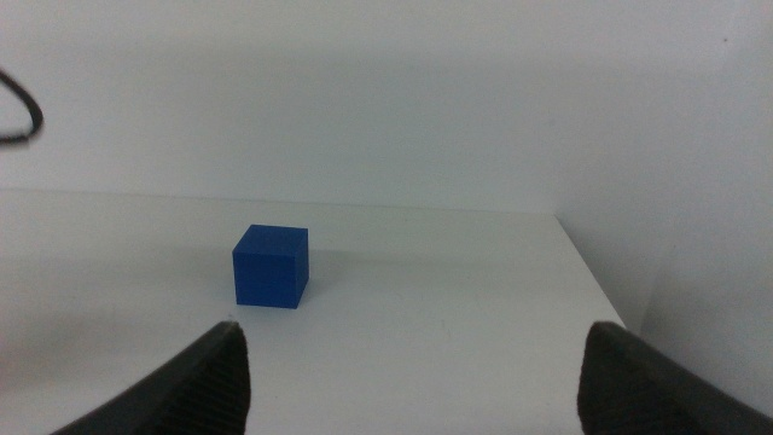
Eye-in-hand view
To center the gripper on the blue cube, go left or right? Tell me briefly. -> Left, I think.
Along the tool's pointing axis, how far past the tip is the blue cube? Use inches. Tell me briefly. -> Roughly 12 in ahead of the tips.
